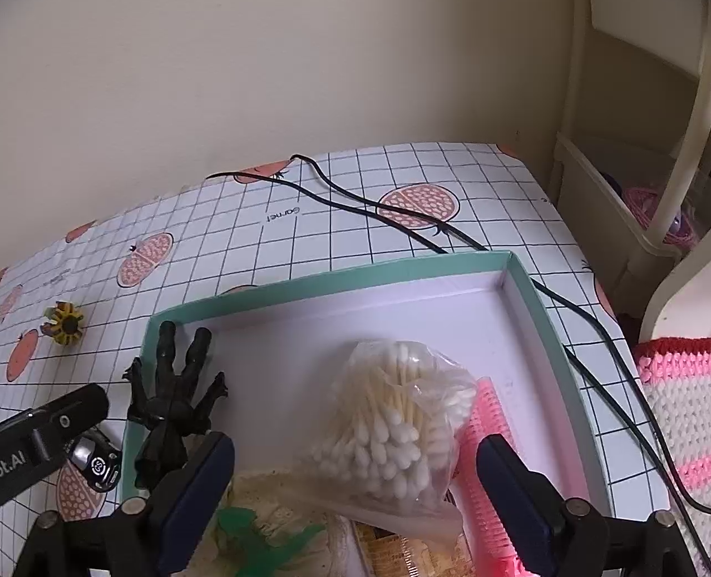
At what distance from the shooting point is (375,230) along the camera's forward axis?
261mm

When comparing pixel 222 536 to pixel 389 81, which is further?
pixel 389 81

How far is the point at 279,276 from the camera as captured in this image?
0.795ft

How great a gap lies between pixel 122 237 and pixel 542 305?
40.6 centimetres

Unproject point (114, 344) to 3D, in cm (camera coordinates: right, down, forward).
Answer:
(-19.5, 3.8, 22.6)

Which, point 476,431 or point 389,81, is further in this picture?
point 389,81

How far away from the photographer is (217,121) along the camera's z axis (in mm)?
356

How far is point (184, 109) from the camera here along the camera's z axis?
337mm

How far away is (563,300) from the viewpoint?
198 millimetres

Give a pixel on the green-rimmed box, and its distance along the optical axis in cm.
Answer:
[324,283], 19.6 cm

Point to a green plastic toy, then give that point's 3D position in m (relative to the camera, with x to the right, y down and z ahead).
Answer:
(257, 566), at (-0.039, 0.108, 0.099)

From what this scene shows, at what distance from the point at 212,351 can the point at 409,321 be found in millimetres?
124

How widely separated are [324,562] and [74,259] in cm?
43.8

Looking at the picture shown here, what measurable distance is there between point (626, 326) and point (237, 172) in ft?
1.410

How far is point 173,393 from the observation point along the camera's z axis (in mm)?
153

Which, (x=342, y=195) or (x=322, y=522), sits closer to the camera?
(x=322, y=522)

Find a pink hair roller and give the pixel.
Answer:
(491, 427)

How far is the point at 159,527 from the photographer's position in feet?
0.174

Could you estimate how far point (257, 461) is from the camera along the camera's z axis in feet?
0.511

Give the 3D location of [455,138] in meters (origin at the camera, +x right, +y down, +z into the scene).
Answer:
(0.121, -0.188, 0.382)
